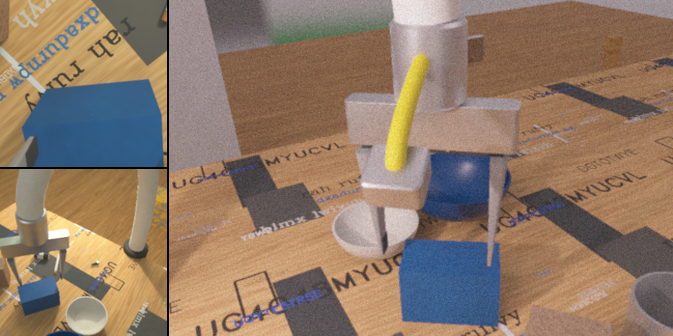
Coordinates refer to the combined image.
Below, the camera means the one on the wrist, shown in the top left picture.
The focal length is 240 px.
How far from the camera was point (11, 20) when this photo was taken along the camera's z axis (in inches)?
9.19

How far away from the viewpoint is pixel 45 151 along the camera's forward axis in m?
0.199

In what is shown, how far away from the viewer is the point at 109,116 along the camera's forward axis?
0.609ft

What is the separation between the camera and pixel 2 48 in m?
0.245

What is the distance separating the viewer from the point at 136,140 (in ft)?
0.610
